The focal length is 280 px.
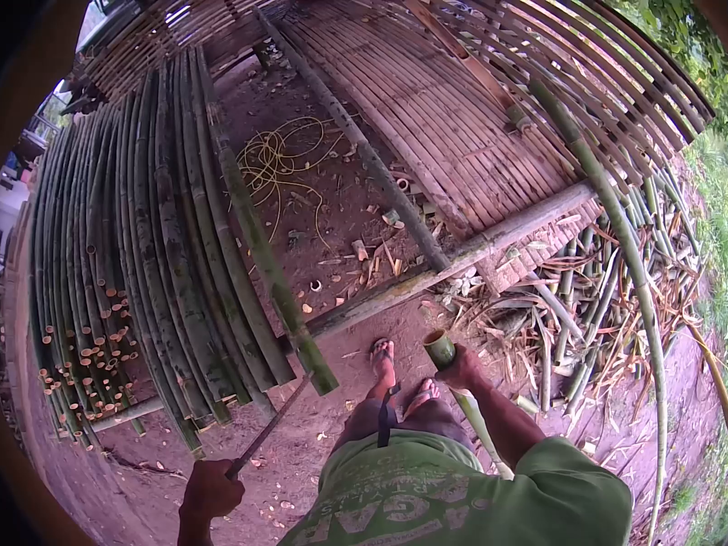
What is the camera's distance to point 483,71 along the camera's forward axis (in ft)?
2.351

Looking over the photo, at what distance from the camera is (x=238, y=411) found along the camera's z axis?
120.2cm

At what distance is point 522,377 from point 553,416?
0.315 metres

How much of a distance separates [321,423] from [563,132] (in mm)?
1495

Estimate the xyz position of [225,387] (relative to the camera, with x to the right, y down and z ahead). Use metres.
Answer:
(-0.363, 0.295, 0.621)

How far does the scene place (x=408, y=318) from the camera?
126.0 centimetres

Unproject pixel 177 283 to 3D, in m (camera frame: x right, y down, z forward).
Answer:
(-0.551, 0.029, 0.695)

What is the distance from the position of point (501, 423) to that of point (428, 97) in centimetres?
96.1

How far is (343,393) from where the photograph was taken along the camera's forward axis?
1.232 metres

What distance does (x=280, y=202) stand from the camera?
1.435 m

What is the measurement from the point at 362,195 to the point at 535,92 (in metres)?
0.950

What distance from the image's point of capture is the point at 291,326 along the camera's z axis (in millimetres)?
659

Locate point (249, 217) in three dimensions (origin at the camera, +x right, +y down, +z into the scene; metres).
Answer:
(-0.322, -0.154, 0.729)

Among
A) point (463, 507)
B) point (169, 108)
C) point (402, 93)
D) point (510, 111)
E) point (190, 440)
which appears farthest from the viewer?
point (169, 108)

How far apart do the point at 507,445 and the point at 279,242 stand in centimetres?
129.1

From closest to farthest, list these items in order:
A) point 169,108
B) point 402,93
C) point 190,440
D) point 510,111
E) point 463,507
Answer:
point 463,507, point 190,440, point 510,111, point 402,93, point 169,108

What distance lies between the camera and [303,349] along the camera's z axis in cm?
64.7

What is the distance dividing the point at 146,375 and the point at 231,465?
1547 millimetres

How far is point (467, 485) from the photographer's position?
0.216m

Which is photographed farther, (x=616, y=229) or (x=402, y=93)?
(x=402, y=93)

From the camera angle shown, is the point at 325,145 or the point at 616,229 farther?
the point at 325,145

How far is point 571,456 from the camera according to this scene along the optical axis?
21.4 cm

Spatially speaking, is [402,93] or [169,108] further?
[169,108]
